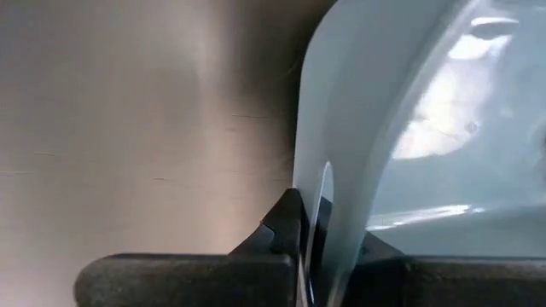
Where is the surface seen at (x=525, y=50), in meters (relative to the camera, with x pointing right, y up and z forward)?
(0.127, 0.054, 0.139)

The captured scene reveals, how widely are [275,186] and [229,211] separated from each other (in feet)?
0.108

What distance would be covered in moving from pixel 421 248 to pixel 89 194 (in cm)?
19.3

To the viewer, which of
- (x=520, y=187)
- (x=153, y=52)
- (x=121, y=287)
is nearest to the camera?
(x=121, y=287)

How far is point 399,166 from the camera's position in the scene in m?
0.156

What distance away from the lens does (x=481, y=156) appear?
0.539 ft

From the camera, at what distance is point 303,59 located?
13.4 centimetres

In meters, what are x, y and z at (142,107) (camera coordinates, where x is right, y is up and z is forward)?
(-0.066, 0.024, 0.137)

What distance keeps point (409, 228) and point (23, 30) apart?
21.6 cm

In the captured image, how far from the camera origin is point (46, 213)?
0.159m

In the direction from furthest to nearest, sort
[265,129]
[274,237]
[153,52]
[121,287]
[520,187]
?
[520,187] → [265,129] → [153,52] → [274,237] → [121,287]

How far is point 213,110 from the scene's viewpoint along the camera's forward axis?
0.142 meters

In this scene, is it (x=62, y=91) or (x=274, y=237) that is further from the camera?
(x=62, y=91)

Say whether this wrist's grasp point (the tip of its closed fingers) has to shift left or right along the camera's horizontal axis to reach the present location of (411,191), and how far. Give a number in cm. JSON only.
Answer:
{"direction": "right", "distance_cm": 7.1}

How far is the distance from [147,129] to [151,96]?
0.058 feet

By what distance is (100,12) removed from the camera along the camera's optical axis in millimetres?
116

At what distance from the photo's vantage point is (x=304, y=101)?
0.126 metres

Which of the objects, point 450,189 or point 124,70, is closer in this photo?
point 124,70

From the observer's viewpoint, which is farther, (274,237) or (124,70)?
(124,70)

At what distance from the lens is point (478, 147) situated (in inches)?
6.35

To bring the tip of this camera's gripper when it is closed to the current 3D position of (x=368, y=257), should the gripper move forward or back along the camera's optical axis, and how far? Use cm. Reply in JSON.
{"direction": "back", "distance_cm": 5.1}

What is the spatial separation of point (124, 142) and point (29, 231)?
88 millimetres

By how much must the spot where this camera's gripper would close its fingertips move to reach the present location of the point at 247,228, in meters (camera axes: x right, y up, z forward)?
(-0.028, -0.028, 0.072)

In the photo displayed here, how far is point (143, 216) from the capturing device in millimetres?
168

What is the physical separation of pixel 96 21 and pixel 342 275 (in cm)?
13.7

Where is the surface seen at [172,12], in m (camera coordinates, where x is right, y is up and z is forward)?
(-0.045, 0.063, 0.119)

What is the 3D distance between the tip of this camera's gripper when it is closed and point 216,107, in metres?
0.068
